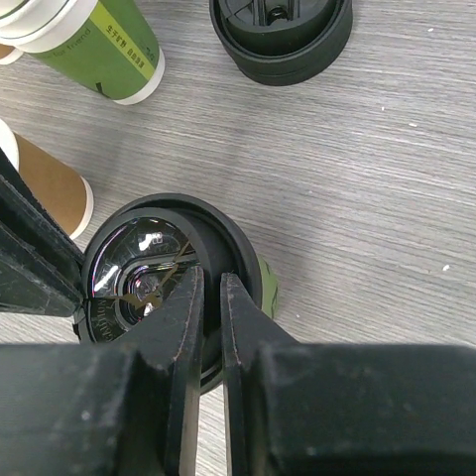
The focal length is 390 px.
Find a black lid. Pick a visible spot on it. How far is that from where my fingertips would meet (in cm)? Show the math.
Where the fingertips would meet: pixel (211, 284), depth ≈ 14.9 cm
Black lid: pixel (282, 42), depth ≈ 23.3 cm
Forward = object depth - fingertip depth = 23.3 - 14.9 = 8.4 cm
Right of the fingertips ≈ 4.1 cm
Down from the fingertips ≈ -13.6 cm
Total distance = sqrt(forward^2 + right^2 + down^2) = sqrt(8.4^2 + 4.1^2 + (-13.6)^2) = 16.5 cm
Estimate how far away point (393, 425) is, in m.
0.031
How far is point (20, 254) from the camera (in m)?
0.138
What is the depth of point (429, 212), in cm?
23.3
